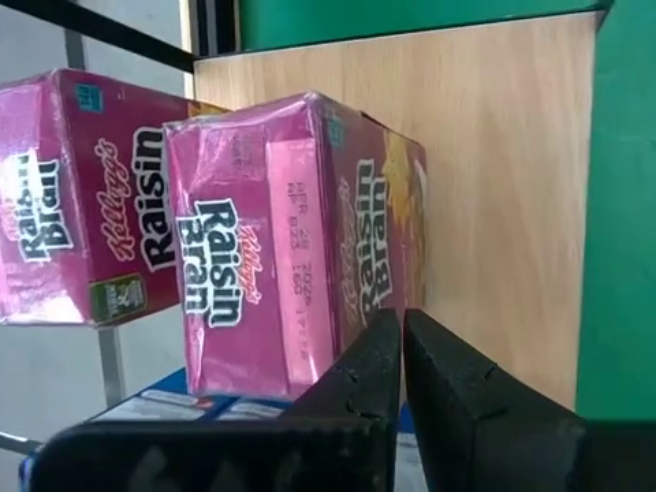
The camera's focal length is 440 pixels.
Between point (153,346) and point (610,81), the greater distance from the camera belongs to point (153,346).
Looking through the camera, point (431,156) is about 20 cm away.
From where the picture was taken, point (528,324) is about 19 cm away.
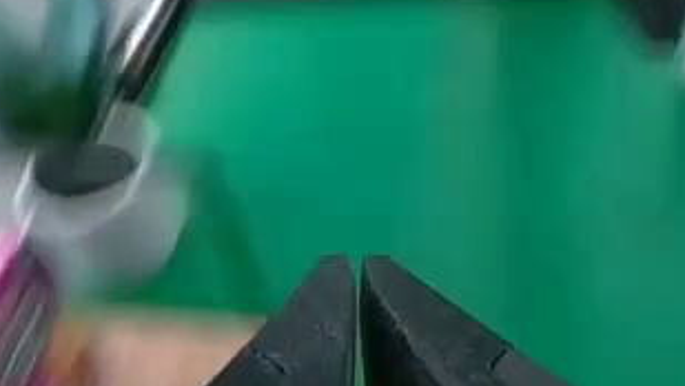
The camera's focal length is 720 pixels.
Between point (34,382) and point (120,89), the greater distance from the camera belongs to point (120,89).
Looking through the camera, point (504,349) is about 8 cm away.
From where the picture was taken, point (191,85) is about 65 cm away.
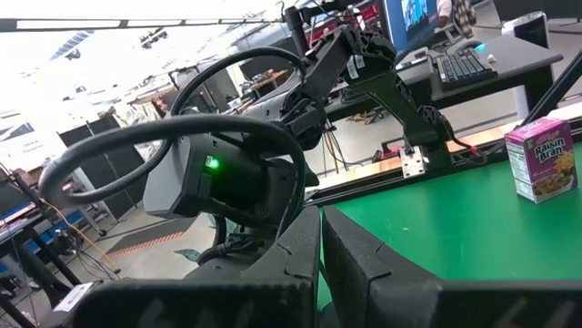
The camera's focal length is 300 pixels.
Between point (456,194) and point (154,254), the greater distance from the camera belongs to point (154,254).
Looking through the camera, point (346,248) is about 7 cm away.
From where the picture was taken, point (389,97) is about 51 cm away.
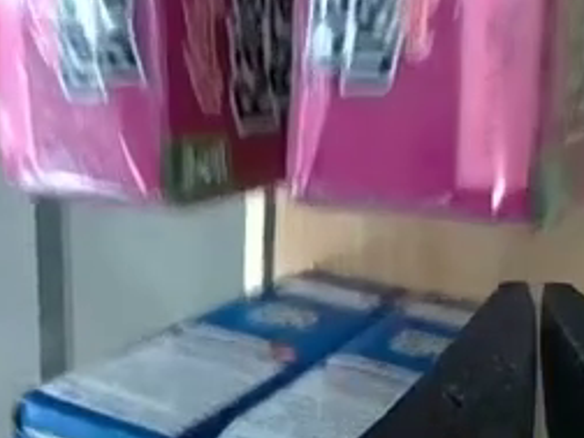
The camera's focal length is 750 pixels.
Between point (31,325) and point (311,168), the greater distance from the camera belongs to point (31,325).
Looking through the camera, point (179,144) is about 15 cm away.
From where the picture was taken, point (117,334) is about 161 cm away.
